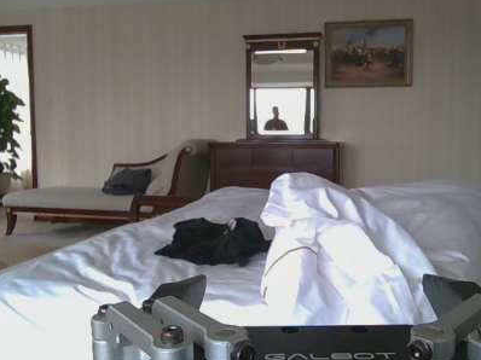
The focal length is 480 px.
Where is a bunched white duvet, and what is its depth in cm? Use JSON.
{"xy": [330, 248], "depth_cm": 89.3}
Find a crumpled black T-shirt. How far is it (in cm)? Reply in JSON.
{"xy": [213, 239], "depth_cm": 133.6}
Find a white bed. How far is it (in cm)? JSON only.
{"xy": [35, 302], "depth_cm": 98.3}
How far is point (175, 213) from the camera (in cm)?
198.2
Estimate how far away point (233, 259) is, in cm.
124.6
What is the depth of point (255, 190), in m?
2.63
